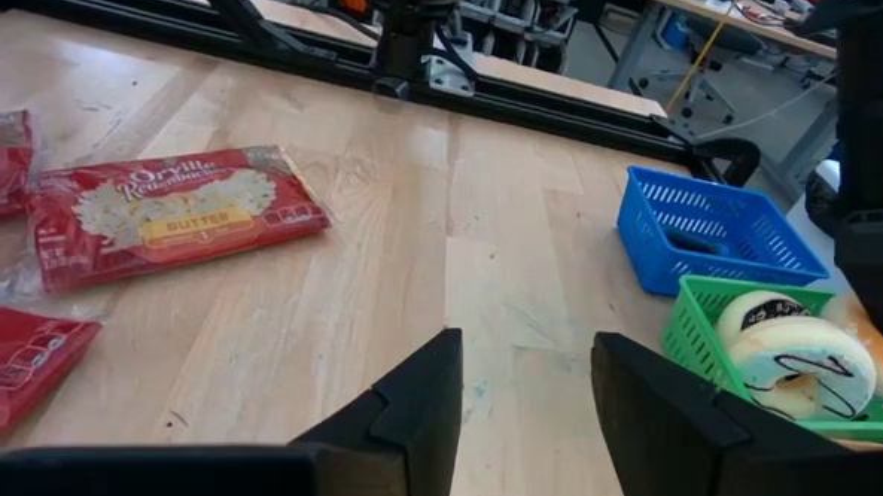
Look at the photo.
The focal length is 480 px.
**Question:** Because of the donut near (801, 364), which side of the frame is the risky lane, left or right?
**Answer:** Right.

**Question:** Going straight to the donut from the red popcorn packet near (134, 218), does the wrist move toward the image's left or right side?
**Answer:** Right.

